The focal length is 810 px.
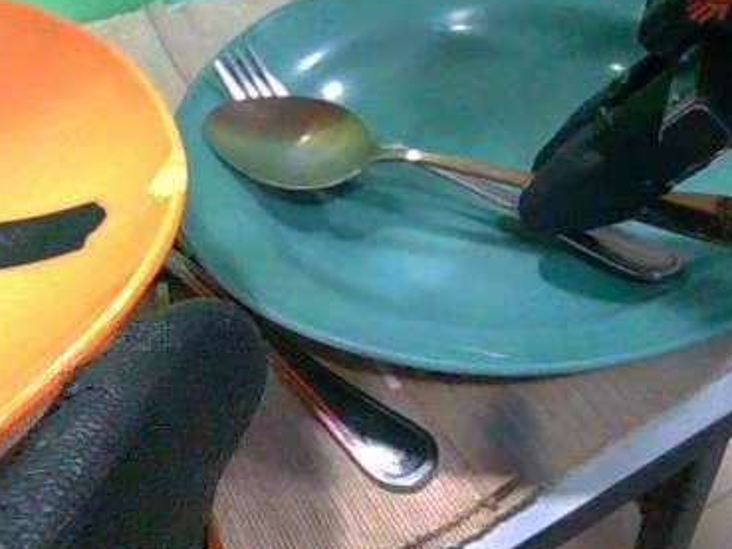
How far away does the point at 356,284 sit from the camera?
0.811 ft

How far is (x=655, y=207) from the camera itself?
22.3 centimetres

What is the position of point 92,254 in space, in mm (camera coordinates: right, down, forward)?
(-64, -4, 196)

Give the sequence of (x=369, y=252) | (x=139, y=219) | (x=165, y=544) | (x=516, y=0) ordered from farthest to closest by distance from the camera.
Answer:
(x=516, y=0), (x=369, y=252), (x=139, y=219), (x=165, y=544)

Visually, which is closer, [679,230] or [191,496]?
[191,496]

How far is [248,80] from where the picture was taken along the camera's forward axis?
12.03 inches

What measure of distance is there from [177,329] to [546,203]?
0.517ft

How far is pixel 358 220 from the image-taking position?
27.2 cm

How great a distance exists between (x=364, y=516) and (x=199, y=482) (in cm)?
13.0

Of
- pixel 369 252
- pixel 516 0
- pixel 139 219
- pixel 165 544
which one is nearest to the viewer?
pixel 165 544

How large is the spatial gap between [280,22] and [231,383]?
0.843 feet

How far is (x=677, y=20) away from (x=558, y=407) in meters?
0.104

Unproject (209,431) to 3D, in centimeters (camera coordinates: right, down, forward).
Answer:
(-1.6, 1.7, 8.6)

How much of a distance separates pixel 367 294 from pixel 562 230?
2.36 inches

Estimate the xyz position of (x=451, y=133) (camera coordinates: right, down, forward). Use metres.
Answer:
(0.032, -0.052, 0.300)

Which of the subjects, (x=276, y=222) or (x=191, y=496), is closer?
(x=191, y=496)

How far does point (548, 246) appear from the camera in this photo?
0.252 metres

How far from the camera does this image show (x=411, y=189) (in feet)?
0.914

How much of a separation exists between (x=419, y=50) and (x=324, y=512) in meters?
0.200

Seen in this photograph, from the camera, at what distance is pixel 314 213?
275 mm

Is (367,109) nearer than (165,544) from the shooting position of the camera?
No

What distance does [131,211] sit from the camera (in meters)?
0.197

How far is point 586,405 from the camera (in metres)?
0.218
